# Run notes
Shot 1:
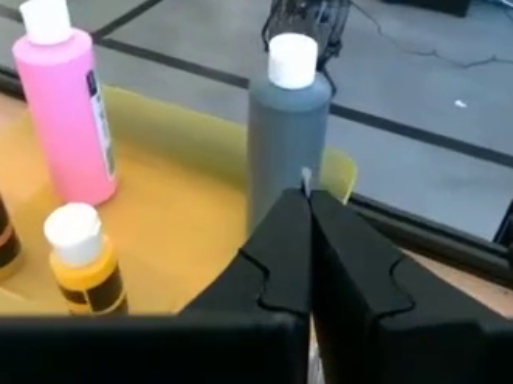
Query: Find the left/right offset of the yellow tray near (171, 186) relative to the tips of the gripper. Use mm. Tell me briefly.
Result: For the yellow tray near (171, 186): 87 mm left.
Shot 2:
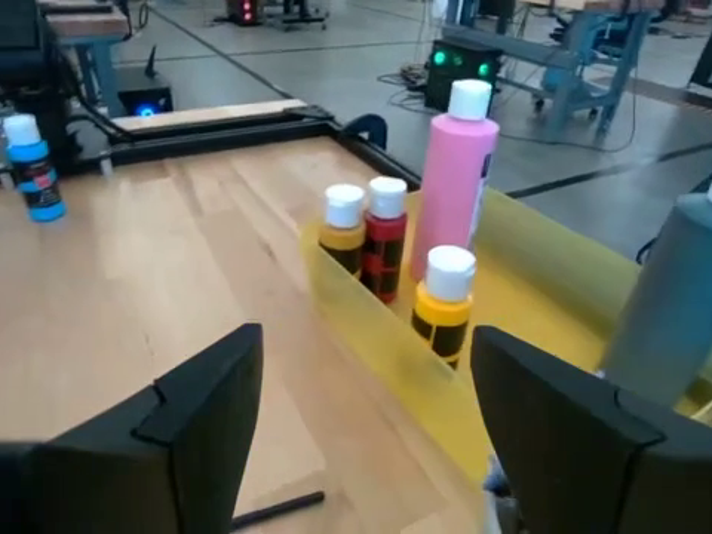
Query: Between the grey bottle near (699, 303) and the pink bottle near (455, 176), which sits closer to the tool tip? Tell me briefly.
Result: Should be the grey bottle.
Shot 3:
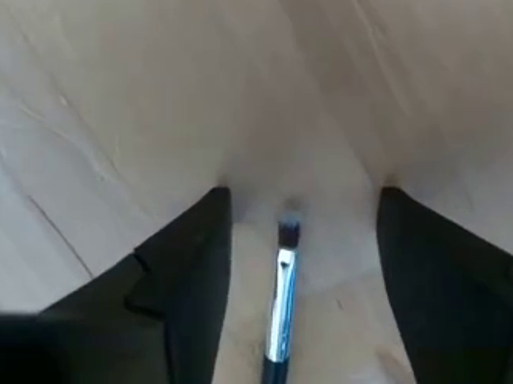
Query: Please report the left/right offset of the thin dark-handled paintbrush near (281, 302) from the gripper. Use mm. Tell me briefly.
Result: About 7 mm left.
